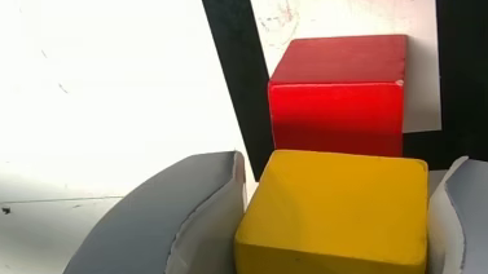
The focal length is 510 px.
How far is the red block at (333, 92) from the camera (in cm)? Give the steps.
Physical size ≈ 3.9 cm
Edges: (268, 90), (401, 96)
Size in the image = √((401 - 268)² + (96 - 90)²) = 133 px
Distance from the camera = focal length · physical size / size in the image = 510 · 3.9 / 133 = 15.0 cm
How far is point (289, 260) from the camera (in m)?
0.10
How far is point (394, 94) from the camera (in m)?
0.14
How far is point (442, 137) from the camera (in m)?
0.19
